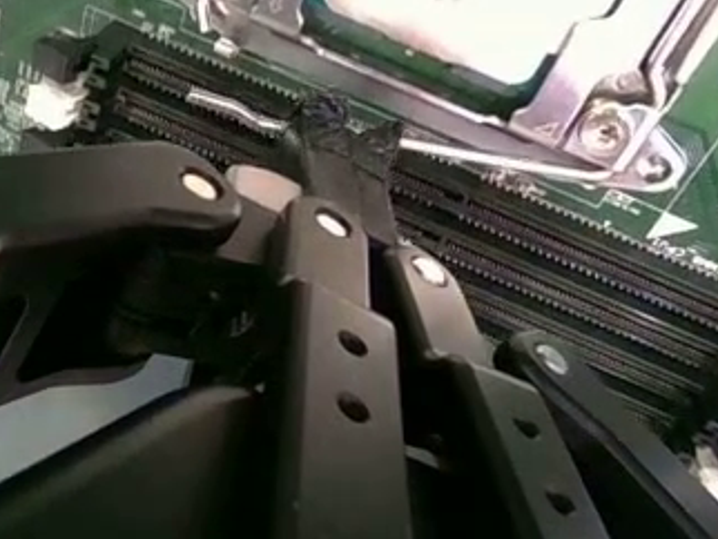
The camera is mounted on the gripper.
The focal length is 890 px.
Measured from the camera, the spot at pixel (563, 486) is 90mm away.
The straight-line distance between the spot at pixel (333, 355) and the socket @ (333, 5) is 79mm.
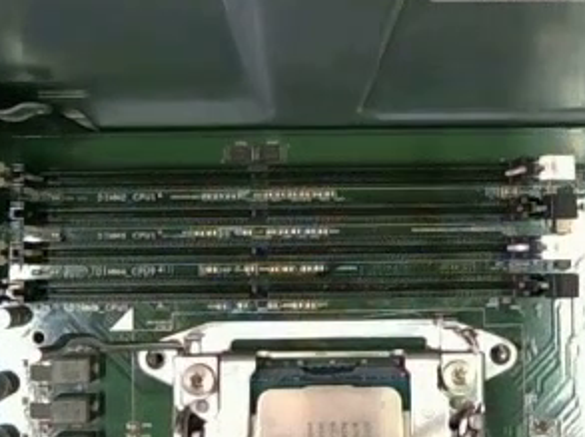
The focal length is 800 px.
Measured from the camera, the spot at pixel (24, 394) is 218mm away.
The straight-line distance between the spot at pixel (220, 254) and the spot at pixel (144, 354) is 34mm.
